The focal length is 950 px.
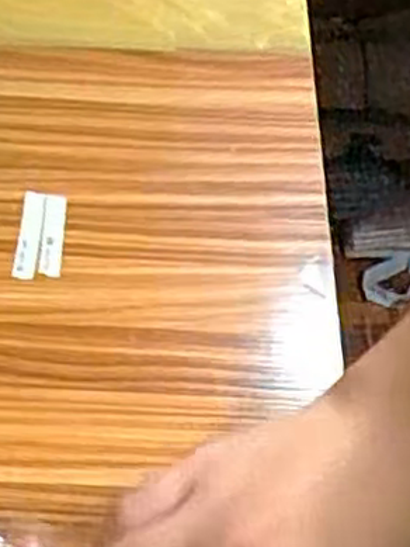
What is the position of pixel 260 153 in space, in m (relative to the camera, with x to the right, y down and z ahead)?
(0.035, -0.076, 0.632)

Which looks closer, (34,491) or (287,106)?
(34,491)

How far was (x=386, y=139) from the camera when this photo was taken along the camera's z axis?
1.53m

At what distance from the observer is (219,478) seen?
1.134 feet

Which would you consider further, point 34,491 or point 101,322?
point 101,322

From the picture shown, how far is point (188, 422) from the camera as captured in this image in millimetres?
513

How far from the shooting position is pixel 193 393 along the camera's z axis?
1.717 feet

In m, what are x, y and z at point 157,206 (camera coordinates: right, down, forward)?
(-0.030, -0.041, 0.598)

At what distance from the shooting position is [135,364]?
52.9 cm

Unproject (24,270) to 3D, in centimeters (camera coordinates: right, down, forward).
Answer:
(-10.6, -0.2, 55.4)

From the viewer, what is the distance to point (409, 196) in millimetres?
1648

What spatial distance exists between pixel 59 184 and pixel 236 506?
312 millimetres

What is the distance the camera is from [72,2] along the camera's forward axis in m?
0.68

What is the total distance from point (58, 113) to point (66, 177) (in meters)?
0.05

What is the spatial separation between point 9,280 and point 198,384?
0.13m

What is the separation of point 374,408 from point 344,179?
1265 millimetres

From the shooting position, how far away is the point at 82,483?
48.4cm

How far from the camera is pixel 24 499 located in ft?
1.55

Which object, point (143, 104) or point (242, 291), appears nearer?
point (242, 291)

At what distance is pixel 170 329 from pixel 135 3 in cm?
25.8

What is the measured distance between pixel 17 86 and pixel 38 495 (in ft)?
0.94

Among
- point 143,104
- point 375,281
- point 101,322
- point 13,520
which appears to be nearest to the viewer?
point 13,520

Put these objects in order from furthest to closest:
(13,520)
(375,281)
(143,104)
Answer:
(375,281)
(143,104)
(13,520)
